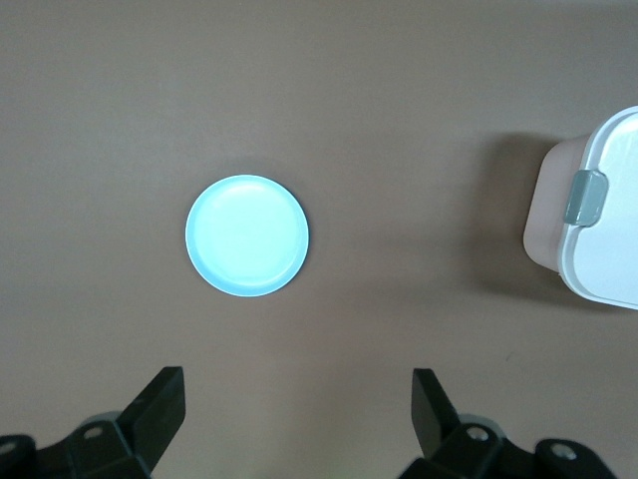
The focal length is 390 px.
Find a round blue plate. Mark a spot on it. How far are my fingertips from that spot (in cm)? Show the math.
Where the fingertips would meet: pixel (297, 390), depth ≈ 16.4 cm
Round blue plate: pixel (247, 236), depth ≈ 59.9 cm
Ahead = object depth - fingertip depth = 59.9 - 16.4 = 43.5 cm
Right of the fingertips ≈ -10.5 cm
Down from the fingertips ≈ -7.4 cm
Total distance = √(ahead² + right² + down²) = √(43.5² + (-10.5)² + (-7.4)²) = 45.4 cm
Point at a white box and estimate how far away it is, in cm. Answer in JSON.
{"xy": [610, 235], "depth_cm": 46.0}
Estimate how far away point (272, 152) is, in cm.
58.5
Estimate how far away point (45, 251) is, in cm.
59.5
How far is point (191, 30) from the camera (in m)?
0.556
